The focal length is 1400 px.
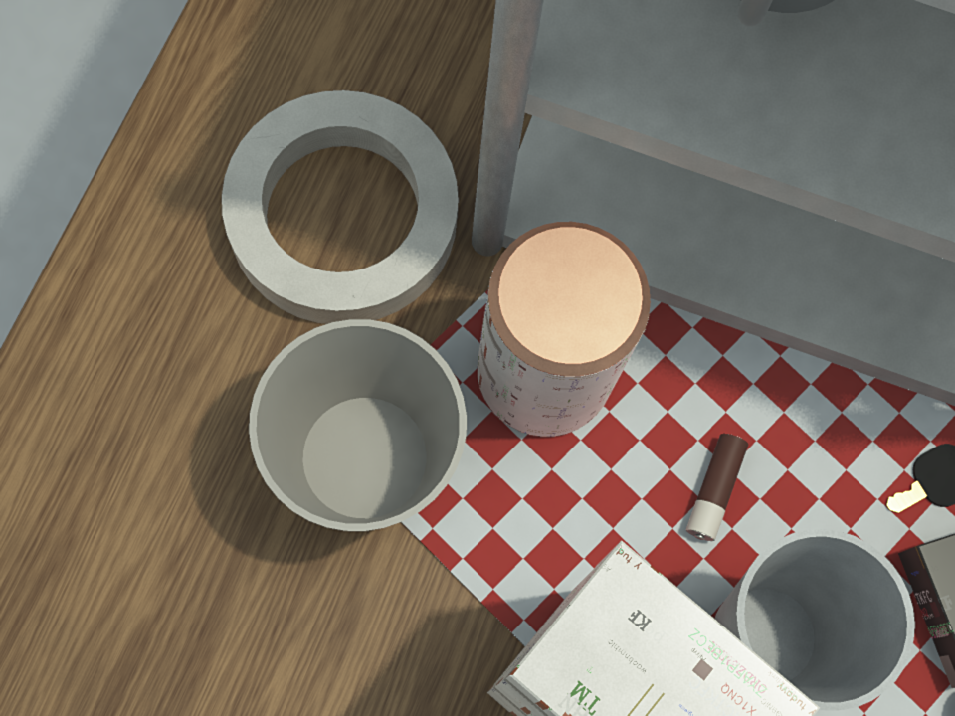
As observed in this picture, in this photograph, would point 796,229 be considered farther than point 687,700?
Yes

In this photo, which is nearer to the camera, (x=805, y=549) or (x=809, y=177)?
(x=809, y=177)

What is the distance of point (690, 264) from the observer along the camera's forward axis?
0.68 m

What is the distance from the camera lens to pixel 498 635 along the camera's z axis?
650 mm

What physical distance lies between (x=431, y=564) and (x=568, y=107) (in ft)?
0.77

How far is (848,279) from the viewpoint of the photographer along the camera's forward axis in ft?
2.24

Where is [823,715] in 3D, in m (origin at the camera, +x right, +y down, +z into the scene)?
(0.159, 0.164, 0.644)

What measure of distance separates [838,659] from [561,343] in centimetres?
19.3

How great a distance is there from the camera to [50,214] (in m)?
1.34

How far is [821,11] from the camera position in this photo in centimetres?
55.0

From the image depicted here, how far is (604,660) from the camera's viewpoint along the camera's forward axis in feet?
1.58

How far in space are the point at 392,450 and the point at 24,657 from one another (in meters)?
0.19

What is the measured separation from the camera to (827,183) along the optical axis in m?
0.53

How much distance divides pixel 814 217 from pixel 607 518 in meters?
0.18

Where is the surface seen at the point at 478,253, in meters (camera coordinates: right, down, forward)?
(0.001, -0.052, 0.696)

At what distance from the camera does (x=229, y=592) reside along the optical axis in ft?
2.13
